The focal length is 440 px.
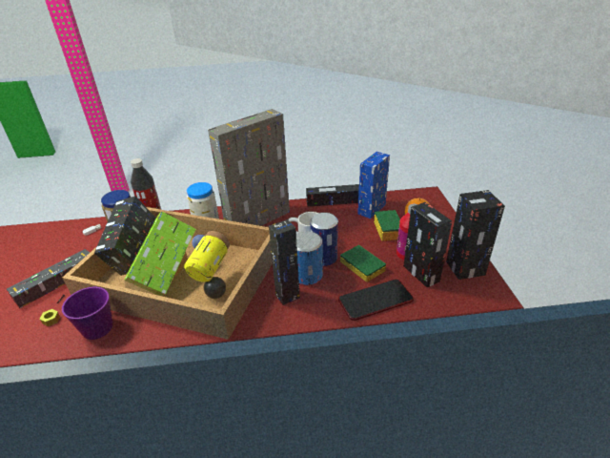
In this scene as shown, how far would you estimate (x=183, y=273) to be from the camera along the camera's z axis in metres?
1.082

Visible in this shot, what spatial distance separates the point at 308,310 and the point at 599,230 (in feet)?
6.699

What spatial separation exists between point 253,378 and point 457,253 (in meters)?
0.687

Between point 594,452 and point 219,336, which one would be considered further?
point 219,336

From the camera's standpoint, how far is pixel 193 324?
921 mm

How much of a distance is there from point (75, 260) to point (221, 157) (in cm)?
44.5

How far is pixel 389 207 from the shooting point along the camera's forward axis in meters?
1.291

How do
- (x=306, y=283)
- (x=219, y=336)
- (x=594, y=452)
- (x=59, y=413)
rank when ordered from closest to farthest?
(x=59, y=413) → (x=594, y=452) → (x=219, y=336) → (x=306, y=283)

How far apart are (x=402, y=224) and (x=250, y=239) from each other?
1.273ft

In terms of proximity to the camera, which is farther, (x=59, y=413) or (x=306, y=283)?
(x=306, y=283)

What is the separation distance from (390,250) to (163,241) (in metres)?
0.563

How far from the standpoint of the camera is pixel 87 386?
0.460m

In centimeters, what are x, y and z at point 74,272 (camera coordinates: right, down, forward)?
(-52.5, 9.9, 99.4)

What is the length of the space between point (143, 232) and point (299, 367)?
2.415 feet

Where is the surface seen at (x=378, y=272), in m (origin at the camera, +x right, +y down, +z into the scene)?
(0.178, 0.104, 1.048)

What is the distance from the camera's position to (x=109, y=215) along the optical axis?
1200 millimetres

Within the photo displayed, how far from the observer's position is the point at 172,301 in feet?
2.960

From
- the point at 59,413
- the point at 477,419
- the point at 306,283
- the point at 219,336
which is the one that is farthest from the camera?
the point at 306,283

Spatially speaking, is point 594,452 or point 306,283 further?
point 306,283

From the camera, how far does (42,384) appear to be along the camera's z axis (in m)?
0.449

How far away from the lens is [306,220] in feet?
3.812

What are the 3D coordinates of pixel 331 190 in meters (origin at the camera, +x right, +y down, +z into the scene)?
(0.078, -0.115, 1.295)

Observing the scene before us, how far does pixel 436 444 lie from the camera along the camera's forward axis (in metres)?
0.620
